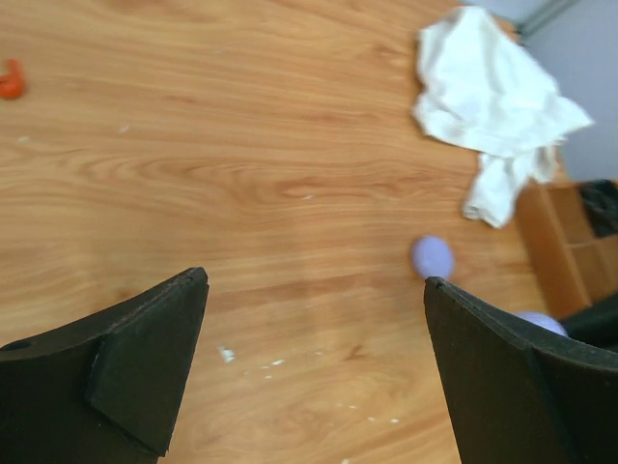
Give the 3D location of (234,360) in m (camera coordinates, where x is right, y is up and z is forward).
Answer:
(-0.061, -0.094, 0.283)

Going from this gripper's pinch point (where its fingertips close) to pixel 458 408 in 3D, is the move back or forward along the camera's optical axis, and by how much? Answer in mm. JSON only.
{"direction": "back", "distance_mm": 38}

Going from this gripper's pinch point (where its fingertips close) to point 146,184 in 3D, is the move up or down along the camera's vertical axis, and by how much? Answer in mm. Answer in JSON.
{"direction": "up", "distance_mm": 58}

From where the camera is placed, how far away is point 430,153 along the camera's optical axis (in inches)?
18.58

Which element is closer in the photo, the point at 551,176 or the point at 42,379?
the point at 42,379

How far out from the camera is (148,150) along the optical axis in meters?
0.297

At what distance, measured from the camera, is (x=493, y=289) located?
18.01 inches

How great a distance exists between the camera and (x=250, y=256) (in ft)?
1.029

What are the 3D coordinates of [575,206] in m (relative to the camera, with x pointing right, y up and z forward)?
(0.372, 0.041, 0.531)

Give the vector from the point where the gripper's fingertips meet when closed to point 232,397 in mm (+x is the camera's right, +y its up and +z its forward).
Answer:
(-60, -100, 125)

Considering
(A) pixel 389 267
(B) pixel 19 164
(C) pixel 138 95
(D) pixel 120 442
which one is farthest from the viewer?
(A) pixel 389 267

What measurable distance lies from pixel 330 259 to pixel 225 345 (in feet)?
0.403

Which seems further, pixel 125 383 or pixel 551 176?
pixel 551 176

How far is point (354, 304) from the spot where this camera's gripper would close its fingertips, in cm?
21.0

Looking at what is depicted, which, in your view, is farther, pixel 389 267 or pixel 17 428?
pixel 389 267

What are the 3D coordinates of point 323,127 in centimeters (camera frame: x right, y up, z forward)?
(0.8, 11.4, 39.6)

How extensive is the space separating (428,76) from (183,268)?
0.387 meters

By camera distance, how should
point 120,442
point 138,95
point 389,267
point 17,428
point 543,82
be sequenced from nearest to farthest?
point 17,428, point 120,442, point 138,95, point 389,267, point 543,82

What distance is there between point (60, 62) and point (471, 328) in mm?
336

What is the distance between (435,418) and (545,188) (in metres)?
0.344

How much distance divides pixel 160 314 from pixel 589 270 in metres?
0.599

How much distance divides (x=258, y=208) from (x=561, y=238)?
395 millimetres

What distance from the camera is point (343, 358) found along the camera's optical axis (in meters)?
0.329

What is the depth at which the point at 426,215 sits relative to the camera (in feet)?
1.425

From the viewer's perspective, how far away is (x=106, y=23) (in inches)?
12.20

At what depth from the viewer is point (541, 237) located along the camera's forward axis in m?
0.498

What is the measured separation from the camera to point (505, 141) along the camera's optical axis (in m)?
0.524
